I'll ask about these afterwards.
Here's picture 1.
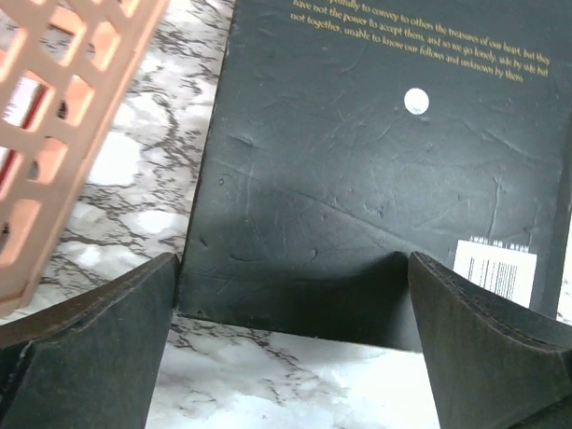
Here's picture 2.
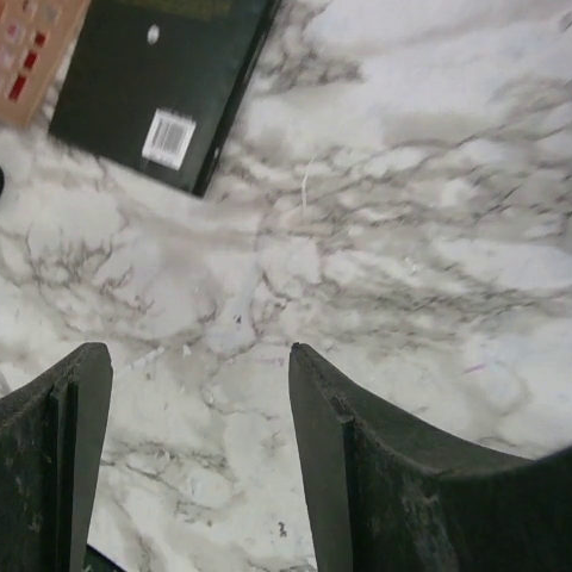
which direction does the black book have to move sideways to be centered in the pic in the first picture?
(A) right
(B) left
B

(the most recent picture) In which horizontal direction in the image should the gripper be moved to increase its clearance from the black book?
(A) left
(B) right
B

